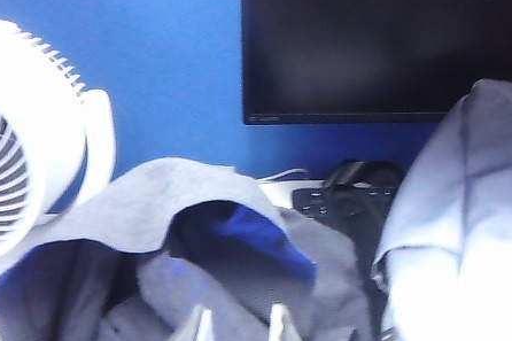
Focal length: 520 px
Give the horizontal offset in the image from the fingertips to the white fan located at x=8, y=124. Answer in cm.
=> left 23.0 cm
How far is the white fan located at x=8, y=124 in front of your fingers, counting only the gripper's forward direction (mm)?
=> about 308 mm
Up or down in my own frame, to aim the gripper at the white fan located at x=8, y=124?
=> down
